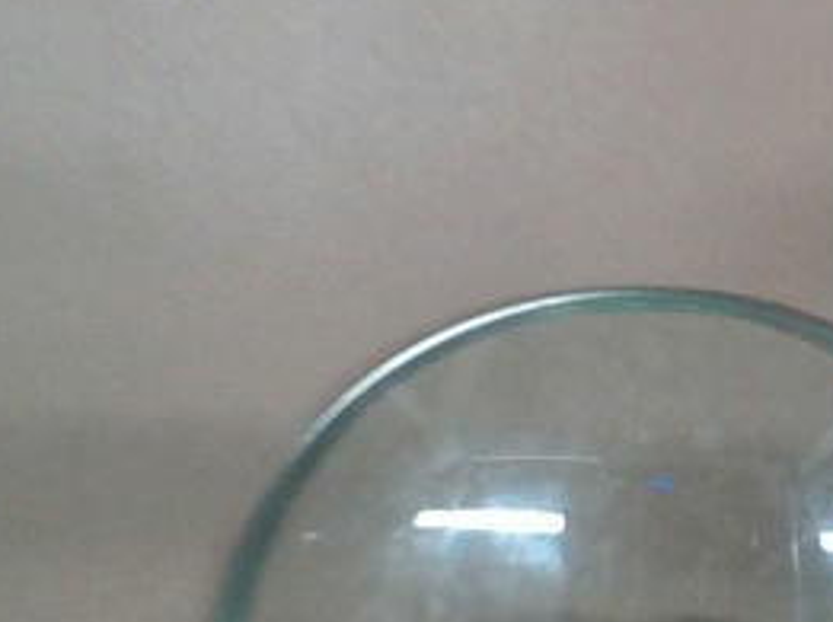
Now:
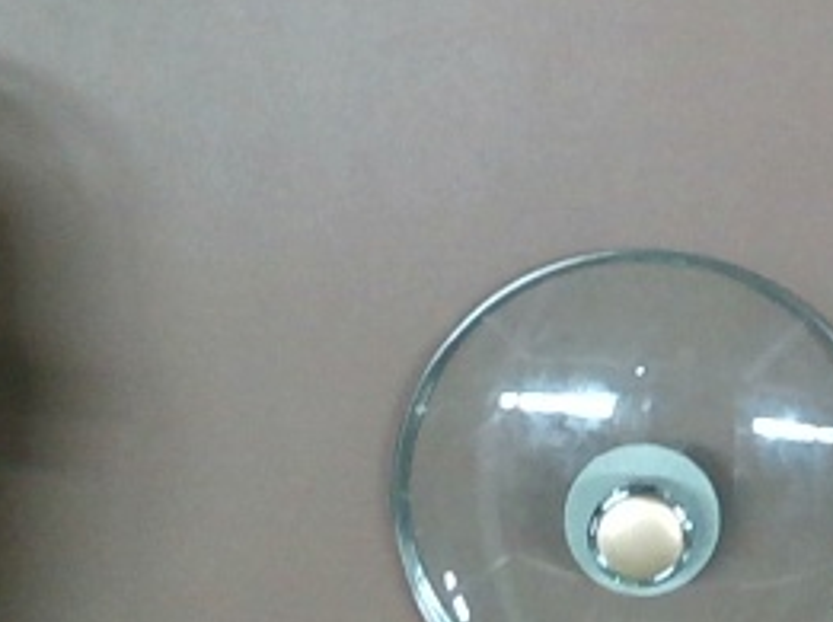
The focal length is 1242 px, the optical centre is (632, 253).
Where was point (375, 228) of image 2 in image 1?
[150, 276]
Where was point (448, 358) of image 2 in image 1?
[292, 497]
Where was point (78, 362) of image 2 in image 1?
out of view
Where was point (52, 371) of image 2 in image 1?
out of view
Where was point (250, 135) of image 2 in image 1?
out of view
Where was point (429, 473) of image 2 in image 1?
out of view
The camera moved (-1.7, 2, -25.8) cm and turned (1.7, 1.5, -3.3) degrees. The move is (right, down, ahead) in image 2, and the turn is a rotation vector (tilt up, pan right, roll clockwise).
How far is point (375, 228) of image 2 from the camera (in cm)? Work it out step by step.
Same point in image 1: (150, 276)
Lens distortion: small
With the camera's turn undone = (150, 276) rotated by (-1.7, -1.5, 3.3) degrees = (110, 284)
Disparity in x = 110 - 375 = -265 px
Pixels from centre = 110 - 632 = -522 px
Depth = (focal length · move right - pixels from centre · move ahead) / disparity = (1242 · (-1.7) - (-522) · (-25.8)) / (-265) = (-2111.4 - 13467.6) / (-265) = -15579 / (-265) = 58.8 cm
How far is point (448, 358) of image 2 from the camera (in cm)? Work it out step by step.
Same point in image 1: (292, 497)
Lens distortion: small
With the camera's turn undone = (292, 497) rotated by (-1.7, -1.5, 3.3) degrees = (240, 516)
Disparity in x = 240 - 448 = -208 px
Pixels from centre = 240 - 632 = -392 px
Depth = (focal length · move right - pixels from centre · move ahead) / disparity = (1242 · (-1.7) - (-392) · (-25.8)) / (-208) = (-2111.4 - 10113.6) / (-208) = -12225 / (-208) = 58.8 cm
